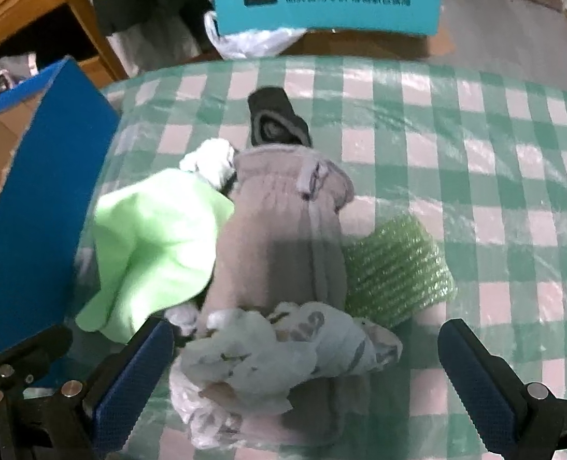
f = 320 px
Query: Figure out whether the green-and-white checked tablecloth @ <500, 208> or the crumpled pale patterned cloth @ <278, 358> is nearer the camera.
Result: The crumpled pale patterned cloth.
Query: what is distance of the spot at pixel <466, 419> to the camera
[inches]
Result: 6.9 inches.
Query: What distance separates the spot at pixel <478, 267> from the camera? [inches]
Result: 8.9 inches.
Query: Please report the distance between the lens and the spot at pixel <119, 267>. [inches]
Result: 9.1 inches.
